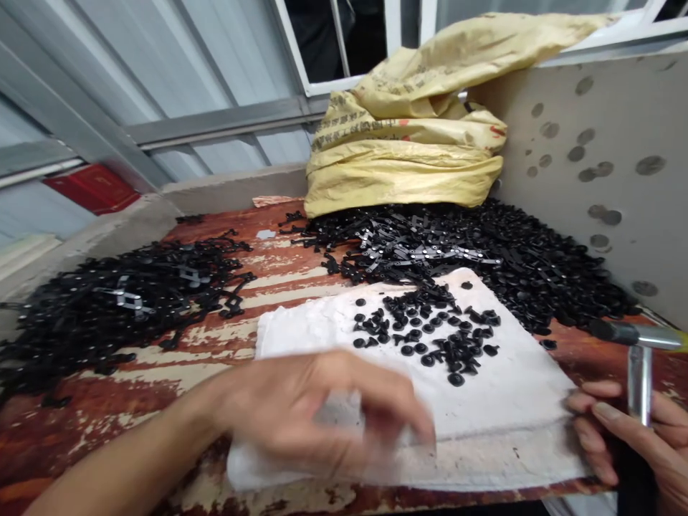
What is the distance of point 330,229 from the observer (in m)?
0.49

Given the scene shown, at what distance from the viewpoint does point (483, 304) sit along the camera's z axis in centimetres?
29.5

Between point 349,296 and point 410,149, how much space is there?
375mm

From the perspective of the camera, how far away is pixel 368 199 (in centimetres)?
43.8

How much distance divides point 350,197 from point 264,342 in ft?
1.24

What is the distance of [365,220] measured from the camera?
42.7 cm

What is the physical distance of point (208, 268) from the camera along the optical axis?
0.52m

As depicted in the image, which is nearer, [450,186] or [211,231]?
[450,186]

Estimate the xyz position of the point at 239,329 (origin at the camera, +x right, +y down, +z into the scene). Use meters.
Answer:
(-0.169, 0.155, 0.374)

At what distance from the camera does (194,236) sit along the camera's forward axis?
2.224 feet

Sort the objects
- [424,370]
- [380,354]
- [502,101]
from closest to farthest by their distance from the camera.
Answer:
[424,370]
[380,354]
[502,101]

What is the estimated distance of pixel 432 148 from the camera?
40.9 cm

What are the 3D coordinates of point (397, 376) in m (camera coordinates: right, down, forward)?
(0.029, 0.084, 0.116)

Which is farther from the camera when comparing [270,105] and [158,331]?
[270,105]

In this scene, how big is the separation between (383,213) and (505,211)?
0.867 feet

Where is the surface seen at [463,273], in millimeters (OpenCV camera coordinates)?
(191, 32, 342)

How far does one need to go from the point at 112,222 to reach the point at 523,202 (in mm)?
974

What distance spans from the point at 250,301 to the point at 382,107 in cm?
54.8

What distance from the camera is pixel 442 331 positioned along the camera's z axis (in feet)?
0.92

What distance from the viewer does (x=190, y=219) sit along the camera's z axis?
2.544ft

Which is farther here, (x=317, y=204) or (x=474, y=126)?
(x=317, y=204)

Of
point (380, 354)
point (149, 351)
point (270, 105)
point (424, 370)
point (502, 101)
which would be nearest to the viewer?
point (424, 370)

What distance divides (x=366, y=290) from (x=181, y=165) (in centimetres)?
87.8
